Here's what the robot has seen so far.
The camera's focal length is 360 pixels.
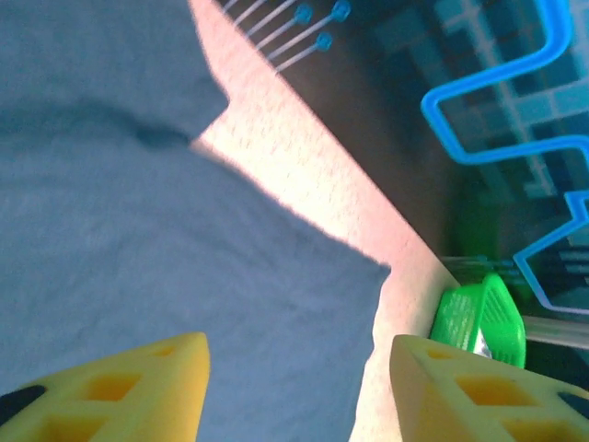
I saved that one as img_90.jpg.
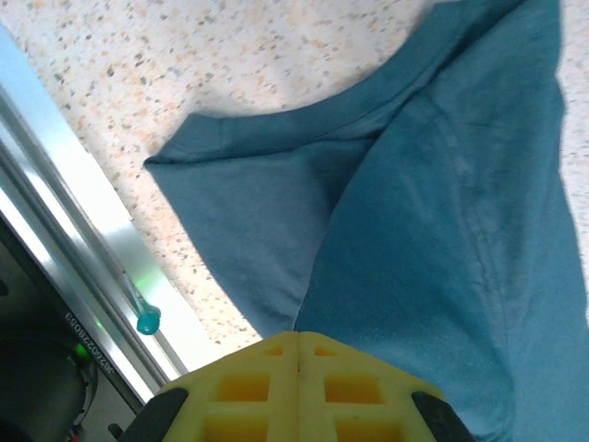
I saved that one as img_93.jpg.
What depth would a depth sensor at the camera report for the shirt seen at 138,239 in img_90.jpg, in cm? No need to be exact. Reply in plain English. Along the camera's viewing axis, the shirt seen at 138,239 in img_90.jpg is 33cm out.
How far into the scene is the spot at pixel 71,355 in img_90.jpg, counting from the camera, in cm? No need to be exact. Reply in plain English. Measured from the camera, the spot at pixel 71,355 in img_90.jpg is 29cm away.
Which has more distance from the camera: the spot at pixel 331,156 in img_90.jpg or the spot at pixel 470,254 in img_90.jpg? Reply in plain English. Of the pair the spot at pixel 470,254 in img_90.jpg and the spot at pixel 331,156 in img_90.jpg, the one farther out is the spot at pixel 470,254 in img_90.jpg.
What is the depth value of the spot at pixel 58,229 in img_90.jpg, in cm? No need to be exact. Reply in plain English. The distance from the camera to the spot at pixel 58,229 in img_90.jpg is 29cm.
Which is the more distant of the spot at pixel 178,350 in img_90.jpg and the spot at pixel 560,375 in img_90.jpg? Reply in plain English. As for the spot at pixel 178,350 in img_90.jpg and the spot at pixel 560,375 in img_90.jpg, the farther away is the spot at pixel 560,375 in img_90.jpg.
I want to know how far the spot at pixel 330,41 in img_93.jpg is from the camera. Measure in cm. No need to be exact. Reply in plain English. The depth of the spot at pixel 330,41 in img_93.jpg is 20cm.
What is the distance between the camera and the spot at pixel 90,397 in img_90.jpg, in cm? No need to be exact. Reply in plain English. The depth of the spot at pixel 90,397 in img_90.jpg is 7cm.
